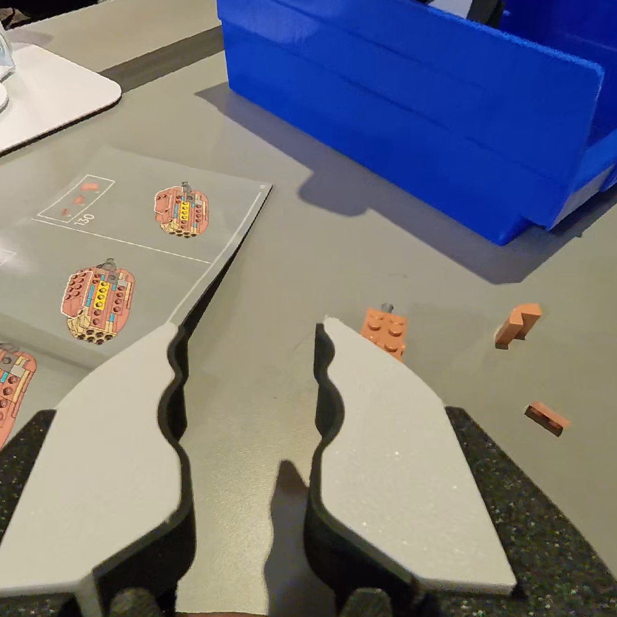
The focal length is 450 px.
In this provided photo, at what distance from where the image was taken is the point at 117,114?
0.367 meters

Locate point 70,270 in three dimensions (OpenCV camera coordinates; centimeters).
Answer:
(-12.3, -1.9, 22.3)

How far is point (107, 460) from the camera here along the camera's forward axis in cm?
7.5

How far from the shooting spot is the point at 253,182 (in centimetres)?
31.8

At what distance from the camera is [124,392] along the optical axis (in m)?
0.091

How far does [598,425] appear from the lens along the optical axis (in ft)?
0.711

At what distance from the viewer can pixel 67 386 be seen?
159mm

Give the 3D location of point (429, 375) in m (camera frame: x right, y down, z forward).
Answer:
(0.056, 0.034, 0.225)

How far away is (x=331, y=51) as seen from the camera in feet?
1.010

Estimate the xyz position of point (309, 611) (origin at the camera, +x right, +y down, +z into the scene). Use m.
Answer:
(0.000, 0.105, 0.148)

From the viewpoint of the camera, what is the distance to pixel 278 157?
1.132 feet

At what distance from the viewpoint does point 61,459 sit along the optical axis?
74 millimetres
